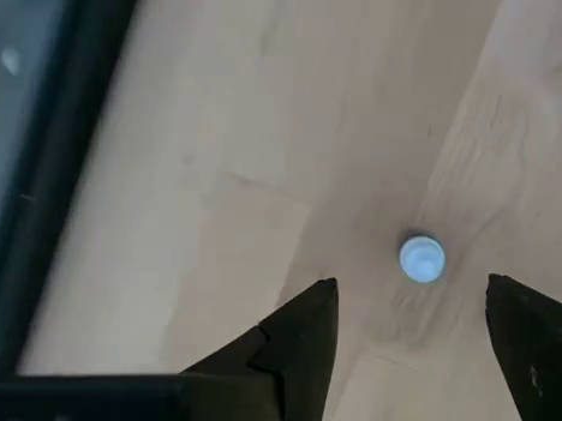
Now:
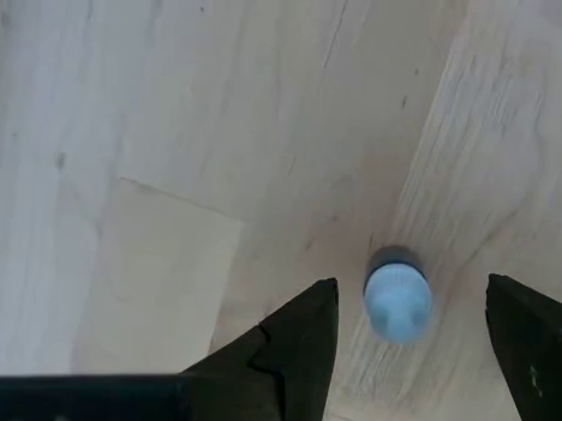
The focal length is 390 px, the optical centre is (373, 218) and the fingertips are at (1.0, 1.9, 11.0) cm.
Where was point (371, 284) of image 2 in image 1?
[403, 250]
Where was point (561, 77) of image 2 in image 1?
[538, 121]
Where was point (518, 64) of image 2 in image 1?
[508, 111]
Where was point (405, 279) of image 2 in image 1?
[427, 247]
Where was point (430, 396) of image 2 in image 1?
[440, 335]
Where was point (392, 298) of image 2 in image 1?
[418, 259]
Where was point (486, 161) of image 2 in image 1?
[485, 174]
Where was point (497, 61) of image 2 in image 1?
[494, 109]
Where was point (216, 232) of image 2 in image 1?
[290, 213]
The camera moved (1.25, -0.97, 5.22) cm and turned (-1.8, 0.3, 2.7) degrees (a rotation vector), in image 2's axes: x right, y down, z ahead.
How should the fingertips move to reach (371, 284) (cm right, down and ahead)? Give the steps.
In image 1: (403, 250)
Lens distortion: small
Corrected for the turn = (403, 250) rotated by (1.8, -0.3, -2.7) degrees = (402, 236)
Parallax in y = 236 - 284 = -48 px
Pixels from centre = 236 - 218 = 18 px
Depth = (focal length * move down - pixels from centre * move ahead) / parallax = (390 * (-0.97) - 18 * 5.22) / (-48) = (-378.3 - 93.96) / (-48) = -472.26 / (-48) = 9.8 cm
Right of the camera = (x - centre x) * depth / focal length = (371 - 373) * 9.8 / 390 = -0.1 cm
Down from the camera = (y - centre y) * depth / focal length = (284 - 218) * 9.8 / 390 = 1.7 cm
Offset = (right, down, depth) - fingertips = (-0.1, 1.7, 9.8) - (1.0, 1.9, 11.0) = (-1.1, -0.2, -1.2) cm
Between the fingers? yes
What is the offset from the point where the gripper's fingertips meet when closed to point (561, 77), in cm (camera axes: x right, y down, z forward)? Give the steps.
In image 1: (538, 121)
Lens distortion: small
Corrected for the turn = (538, 121) rotated by (1.8, -0.3, -2.7) degrees = (532, 100)
Parallax in x = 532 - 561 = -29 px
Pixels from centre = 532 - 373 = 159 px
Depth = (focal length * move right - pixels from centre * move ahead) / parallax = (390 * 1.25 - 159 * 5.22) / (-29) = (487.5 - 829.98) / (-29) = -342.48 / (-29) = 11.8 cm
Right of the camera = (x - centre x) * depth / focal length = (561 - 373) * 11.8 / 390 = 5.7 cm
Down from the camera = (y - centre y) * depth / focal length = (77 - 218) * 11.8 / 390 = -4.3 cm
Offset = (right, down, depth) - fingertips = (5.7, -4.3, 11.8) - (1.0, 1.9, 11.0) = (4.7, -6.2, 0.8) cm
Between the fingers? no
